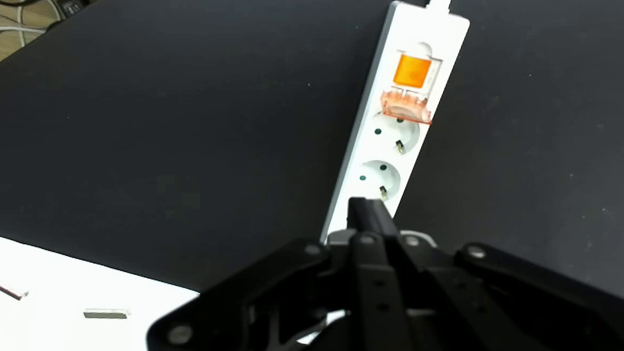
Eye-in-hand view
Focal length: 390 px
(1) distance from the orange switch near x=413, y=70 to the white board near x=48, y=329? I need it in metres. Leave out the unit.
Solution: 0.498
